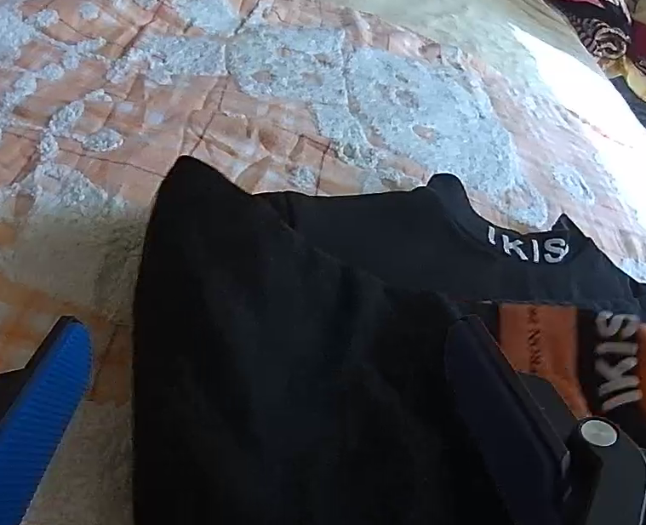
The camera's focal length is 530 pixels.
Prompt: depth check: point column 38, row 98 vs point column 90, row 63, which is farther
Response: point column 90, row 63

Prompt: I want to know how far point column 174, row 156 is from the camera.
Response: 284 mm

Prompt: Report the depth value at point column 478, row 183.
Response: 415 mm

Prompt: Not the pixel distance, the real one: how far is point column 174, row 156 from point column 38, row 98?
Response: 92 mm

